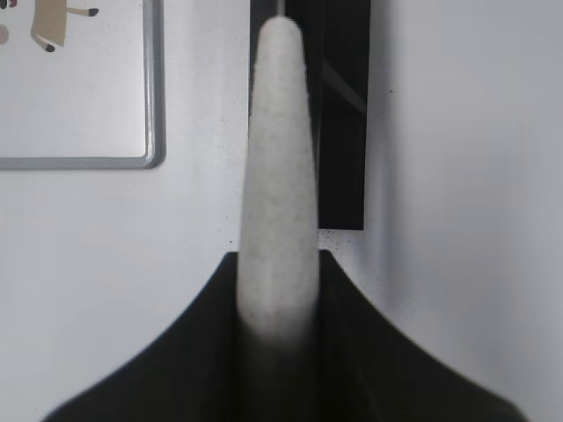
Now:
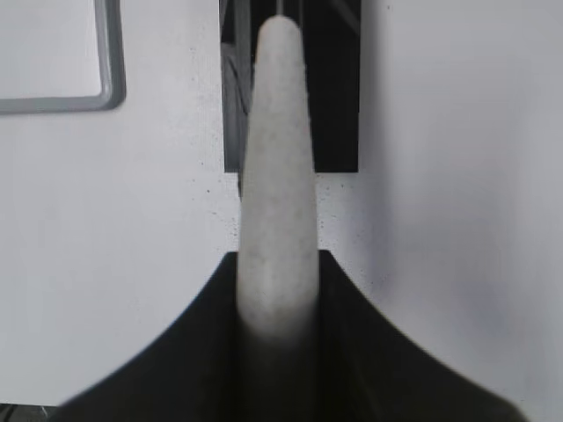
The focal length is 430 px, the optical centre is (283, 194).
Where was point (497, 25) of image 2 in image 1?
[484, 110]
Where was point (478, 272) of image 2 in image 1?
[471, 325]
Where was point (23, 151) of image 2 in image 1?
[72, 201]
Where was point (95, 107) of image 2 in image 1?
[138, 166]
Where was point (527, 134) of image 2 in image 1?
[512, 202]
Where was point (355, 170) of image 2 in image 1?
[361, 228]
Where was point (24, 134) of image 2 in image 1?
[74, 186]
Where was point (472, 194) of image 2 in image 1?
[465, 253]
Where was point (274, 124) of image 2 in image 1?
moved
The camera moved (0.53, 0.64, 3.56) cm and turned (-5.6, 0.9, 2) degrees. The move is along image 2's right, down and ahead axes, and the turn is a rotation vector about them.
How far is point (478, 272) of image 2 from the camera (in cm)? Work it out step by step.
Match in image 1: (471, 325)
Lens distortion: small
Corrected for the turn = (471, 325) rotated by (5.6, -0.9, -2) degrees = (462, 273)
Shift in x = 462 − 478 = -16 px
Pixels from centre = 462 − 283 = 179 px
Depth = (focal length × move right − pixels from centre × move ahead) ÷ shift = (430 × 0.53 − 179 × 3.56) ÷ (-16) = (227.9 − 637.24) ÷ (-16) = -409.34 ÷ (-16) = 25.6 cm
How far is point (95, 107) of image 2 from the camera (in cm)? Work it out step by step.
Match in image 1: (138, 166)
Lens distortion: small
Corrected for the turn = (138, 166) rotated by (5.6, -0.9, -2) degrees = (127, 128)
Shift in x = 127 − 95 = 32 px
Pixels from centre = 127 − 283 = -156 px
Depth = (focal length × move right − pixels from centre × move ahead) ÷ shift = (430 × 0.53 − (-156) × 3.56) ÷ 32 = (227.9 − (-555.36)) ÷ 32 = 783.26 ÷ 32 = 24.5 cm
